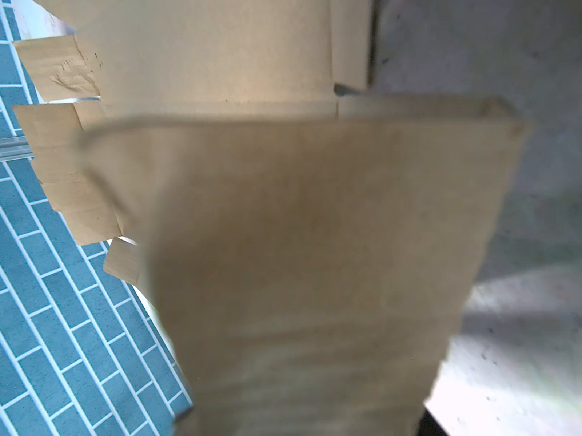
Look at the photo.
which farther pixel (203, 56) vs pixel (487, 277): pixel (203, 56)
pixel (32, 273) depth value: 571 millimeters
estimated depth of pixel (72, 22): 240 millimeters
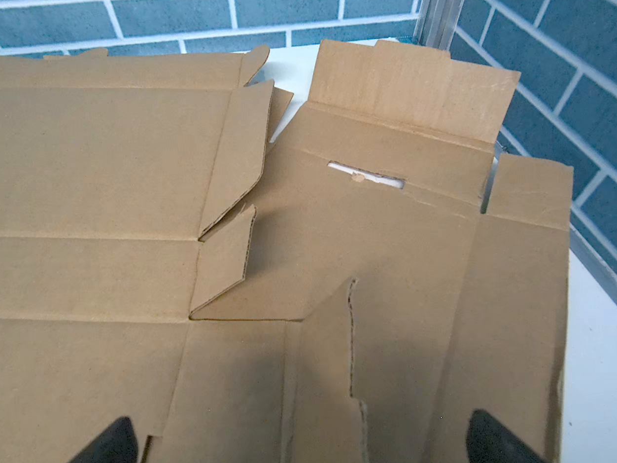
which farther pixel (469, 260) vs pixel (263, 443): pixel (469, 260)
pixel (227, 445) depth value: 140 millimeters
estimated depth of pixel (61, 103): 294 millimeters
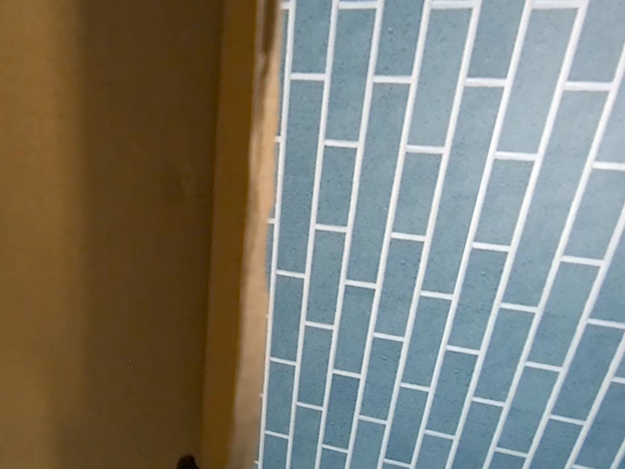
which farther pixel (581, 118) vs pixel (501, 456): pixel (501, 456)
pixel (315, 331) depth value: 586 millimeters
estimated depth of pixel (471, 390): 605 millimeters
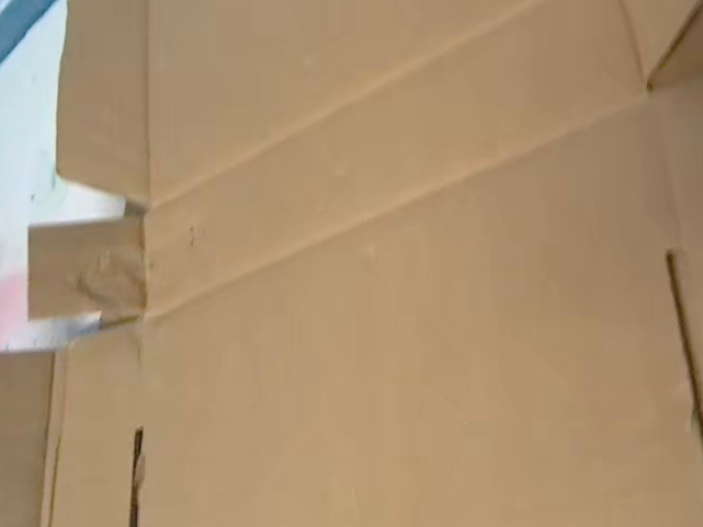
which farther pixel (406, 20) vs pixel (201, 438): pixel (201, 438)
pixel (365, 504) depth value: 296 millimeters
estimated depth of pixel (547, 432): 242 millimeters
